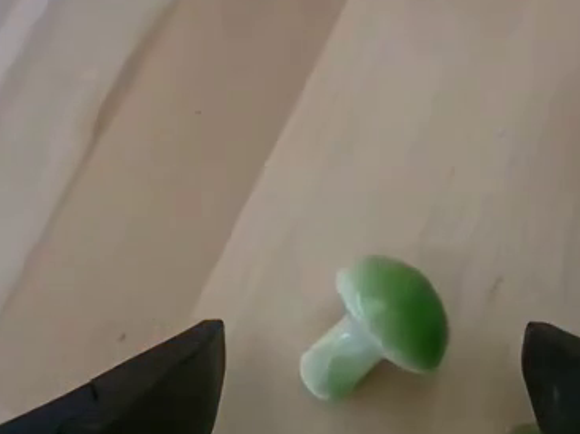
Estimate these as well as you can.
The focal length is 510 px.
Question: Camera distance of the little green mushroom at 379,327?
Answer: Roughly 4.4 in.

